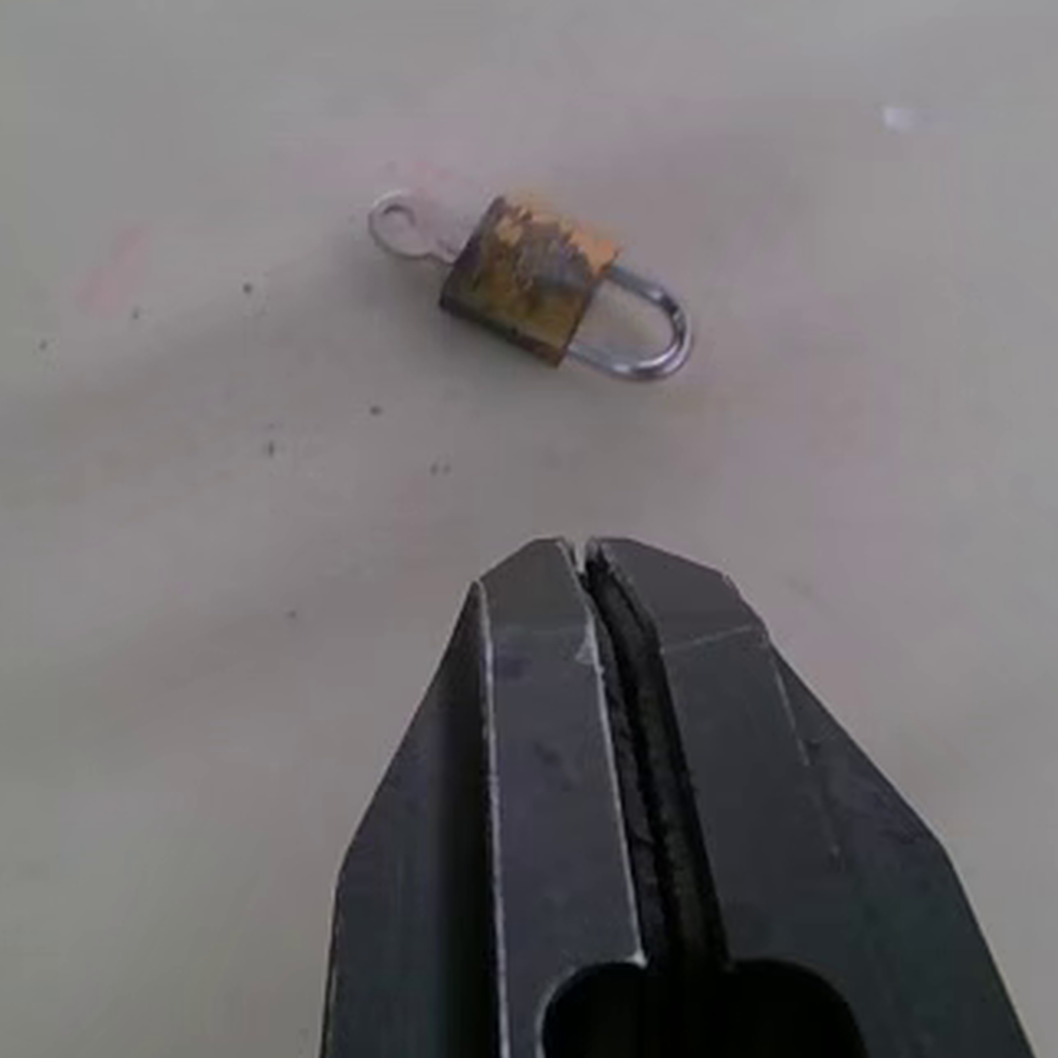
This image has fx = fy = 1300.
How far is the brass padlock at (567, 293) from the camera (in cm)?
22.4
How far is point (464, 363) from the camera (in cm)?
21.7
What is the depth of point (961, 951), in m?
0.060
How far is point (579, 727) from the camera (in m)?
0.069
